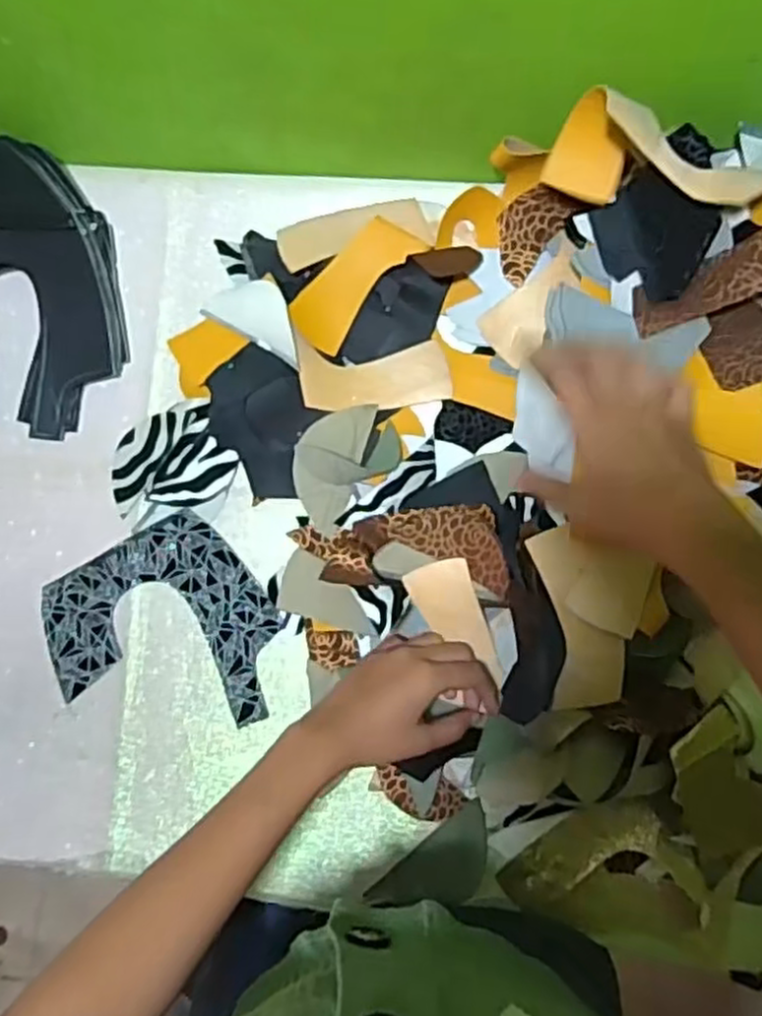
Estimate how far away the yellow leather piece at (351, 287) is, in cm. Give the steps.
Edges: (402, 228), (304, 339)
True size ≈ 12.0 cm
Size in the image = √((402 − 304)² + (339 − 228)²) = 148 px
Focal length ≈ 740 px
Depth = focal length × true size ÷ size in the image = 740 × 12.0 ÷ 148 = 60.0 cm
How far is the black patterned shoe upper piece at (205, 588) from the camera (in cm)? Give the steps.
Edges: (41, 620), (281, 620)
True size ≈ 20.0 cm
Size in the image = 281 − 41 = 240 px
Depth = focal length × true size ÷ size in the image = 740 × 20.0 ÷ 240 = 61.7 cm
